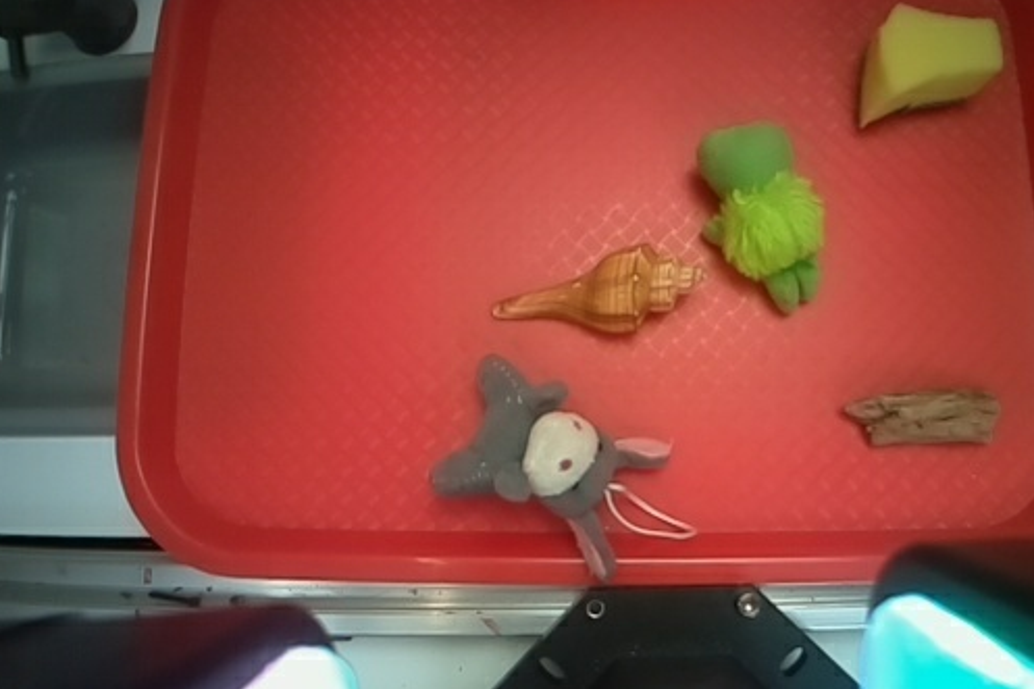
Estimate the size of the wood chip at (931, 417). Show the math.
True span ~ 6.1 cm
Edges: (852, 419), (997, 416)
Span in the image = sqrt((997 - 852)**2 + (419 - 416)**2) = 145 px
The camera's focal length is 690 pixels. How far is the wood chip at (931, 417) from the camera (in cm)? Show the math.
Distance from the camera = focal length * true span / span in the image = 690 * 6.1 / 145 = 29.0 cm
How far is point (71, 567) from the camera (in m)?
0.285
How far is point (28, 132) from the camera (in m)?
0.301
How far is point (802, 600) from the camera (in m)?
0.282
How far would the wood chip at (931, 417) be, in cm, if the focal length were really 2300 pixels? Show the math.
Distance from the camera = focal length * true span / span in the image = 2300 * 6.1 / 145 = 96.8 cm
